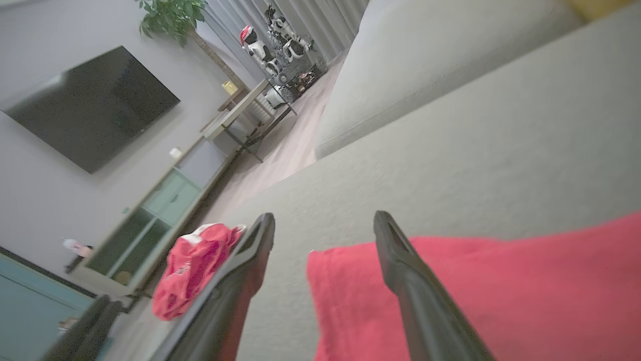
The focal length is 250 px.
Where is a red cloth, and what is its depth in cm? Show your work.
Position in the image: (194, 261)
Edge pixels: (152, 312), (221, 224)
Apparent size = √((221 - 152)² + (312 - 224)²) = 112 px
Real size ≈ 19.0 cm
Depth = focal length · real size / apparent size = 250 · 19.0 / 112 = 42.4 cm
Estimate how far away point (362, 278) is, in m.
0.140
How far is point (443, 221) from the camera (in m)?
0.187
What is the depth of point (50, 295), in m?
1.574
